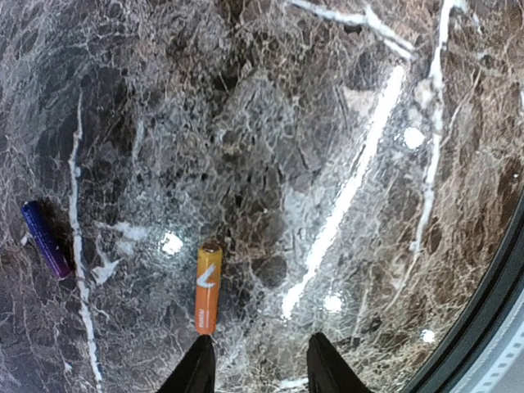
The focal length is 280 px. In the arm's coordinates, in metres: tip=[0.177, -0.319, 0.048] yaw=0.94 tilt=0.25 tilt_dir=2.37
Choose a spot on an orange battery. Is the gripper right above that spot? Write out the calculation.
Orange battery: at (210, 253)
Spot straight below the gripper: (258, 299)
Error right in the picture ~ -0.019 m
Error up in the picture ~ 0.027 m
Picture right, in the arm's axes = (cos(yaw), sin(yaw)) = (cos(0.94), sin(0.94)) = (0.590, 0.808)
Picture up, in the arm's axes = (-sin(yaw), cos(yaw)) = (-0.808, 0.590)
Move = error right * picture right + error up * picture up = -0.019 * (0.590, 0.808) + 0.027 * (-0.808, 0.590) = (-0.033, 0.001) m
New position = tip + move = (0.177, -0.319) + (-0.033, 0.001) = (0.144, -0.318) m
Length of the move = sqrt((-0.033)**2 + 0.001**2) = 0.033 m
Lined up (within 0.02 m)? 0.033 >= 0.02, so no
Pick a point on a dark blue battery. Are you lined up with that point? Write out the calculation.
Dark blue battery: at (55, 259)
Spot straight below the gripper: (258, 299)
Error right in the picture ~ -0.100 m
Error up in the picture ~ 0.021 m
Picture right, in the arm's axes = (cos(yaw), sin(yaw)) = (cos(0.94), sin(0.94)) = (0.590, 0.808)
Picture up, in the arm's axes = (-sin(yaw), cos(yaw)) = (-0.808, 0.590)
Move = error right * picture right + error up * picture up = -0.100 * (0.590, 0.808) + 0.021 * (-0.808, 0.590) = (-0.076, -0.068) m
New position = tip + move = (0.177, -0.319) + (-0.076, -0.068) = (0.101, -0.387) m
Length of the move = sqrt((-0.076)**2 + (-0.068)**2) = 0.102 m
Lined up (within 0.02 m)? 0.102 >= 0.02, so no
